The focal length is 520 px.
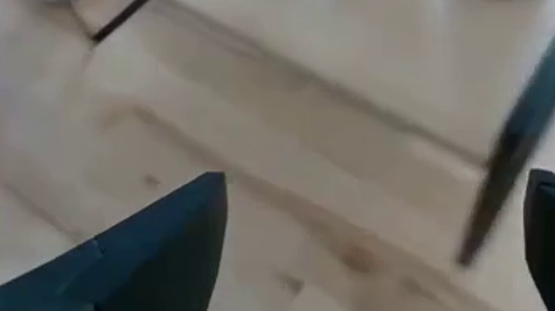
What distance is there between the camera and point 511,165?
0.761 feet

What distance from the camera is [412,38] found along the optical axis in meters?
0.28

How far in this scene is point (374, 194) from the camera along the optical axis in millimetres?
396

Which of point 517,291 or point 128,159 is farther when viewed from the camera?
point 128,159

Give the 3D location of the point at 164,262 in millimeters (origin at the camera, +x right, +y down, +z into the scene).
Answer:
(-16, 15, 77)

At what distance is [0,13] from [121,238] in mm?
581

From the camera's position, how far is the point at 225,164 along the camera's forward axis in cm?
43.1

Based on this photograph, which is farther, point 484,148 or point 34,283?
point 484,148

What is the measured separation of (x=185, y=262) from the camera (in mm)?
84

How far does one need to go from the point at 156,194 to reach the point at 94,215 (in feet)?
0.17

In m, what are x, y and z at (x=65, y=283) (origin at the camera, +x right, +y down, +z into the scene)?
(-0.025, 0.015, 0.065)

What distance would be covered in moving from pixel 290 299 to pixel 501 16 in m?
0.23

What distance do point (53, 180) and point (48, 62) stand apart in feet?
0.44

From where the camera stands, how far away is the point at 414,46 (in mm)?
275

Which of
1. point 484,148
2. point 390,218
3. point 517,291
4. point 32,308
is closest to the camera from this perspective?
point 32,308

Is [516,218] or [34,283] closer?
[34,283]

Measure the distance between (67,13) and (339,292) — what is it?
0.40 metres

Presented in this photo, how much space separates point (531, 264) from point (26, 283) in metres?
0.09

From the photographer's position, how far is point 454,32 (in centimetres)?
27.5

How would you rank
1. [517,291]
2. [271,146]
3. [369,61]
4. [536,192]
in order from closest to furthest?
[536,192], [369,61], [517,291], [271,146]

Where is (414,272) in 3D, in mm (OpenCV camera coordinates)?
(98, 82, 364)

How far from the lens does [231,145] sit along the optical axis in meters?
0.44

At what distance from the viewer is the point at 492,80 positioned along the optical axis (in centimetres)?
25.7
